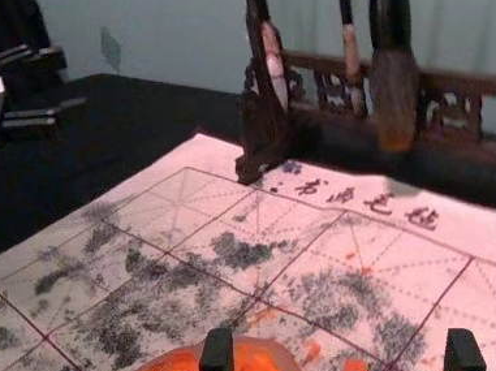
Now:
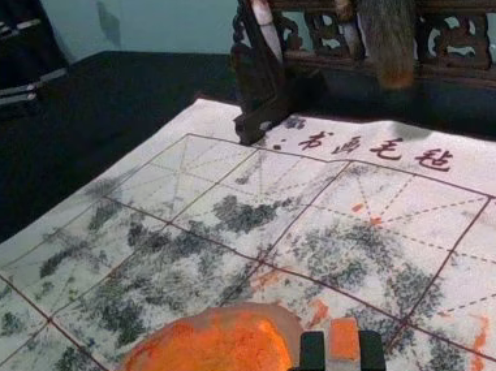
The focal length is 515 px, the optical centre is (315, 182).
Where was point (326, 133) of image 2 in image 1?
[321, 181]
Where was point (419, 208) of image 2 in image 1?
[407, 262]
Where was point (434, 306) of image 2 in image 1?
[418, 354]
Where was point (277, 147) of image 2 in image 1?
[274, 190]
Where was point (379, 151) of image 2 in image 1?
[372, 204]
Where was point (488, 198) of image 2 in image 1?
[470, 258]
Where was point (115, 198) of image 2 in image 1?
[112, 223]
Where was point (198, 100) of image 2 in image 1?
[198, 135]
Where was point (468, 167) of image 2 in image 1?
[452, 228]
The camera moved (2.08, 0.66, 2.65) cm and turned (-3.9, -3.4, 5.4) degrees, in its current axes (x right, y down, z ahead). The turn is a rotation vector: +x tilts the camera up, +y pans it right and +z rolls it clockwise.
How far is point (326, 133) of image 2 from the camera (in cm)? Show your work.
In image 1: (321, 181)
Lens distortion: small
Corrected for the turn = (321, 181) rotated by (3.9, 3.4, -5.4) degrees = (350, 144)
Parallax in x = 350 - 326 = 24 px
Pixels from centre = 350 - 315 = 35 px
Depth = (focal length * move right - pixels from centre * move ahead) / parallax = (515 * 2.08 - 35 * 2.65) / 24 = (1071.2 - 92.75) / 24 = 978.45 / 24 = 40.8 cm
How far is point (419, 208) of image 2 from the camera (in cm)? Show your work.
In image 1: (407, 262)
Lens distortion: small
Corrected for the turn = (407, 262) rotated by (3.9, 3.4, -5.4) degrees = (444, 217)
Parallax in x = 444 - 419 = 25 px
Pixels from centre = 444 - 315 = 129 px
Depth = (focal length * move right - pixels from centre * move ahead) / parallax = (515 * 2.08 - 129 * 2.65) / 25 = (1071.2 - 341.85) / 25 = 729.35 / 25 = 29.2 cm
